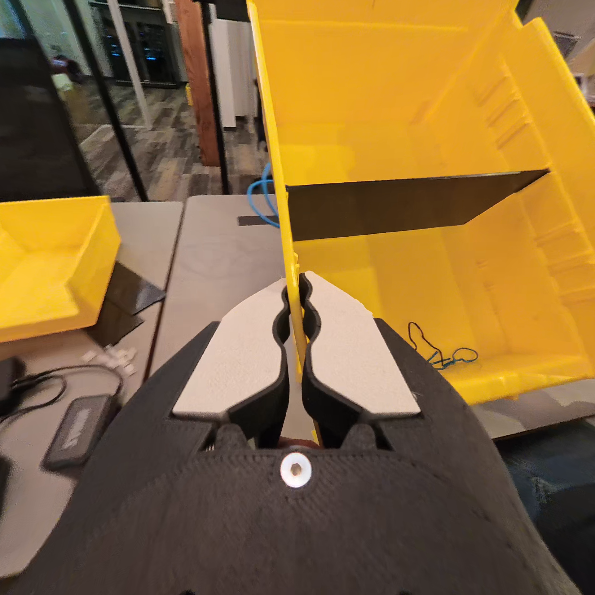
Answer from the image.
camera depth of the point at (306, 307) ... 10.2cm
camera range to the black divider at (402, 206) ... 19.1cm
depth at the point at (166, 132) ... 337.8cm
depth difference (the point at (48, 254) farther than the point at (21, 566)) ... 30.6cm
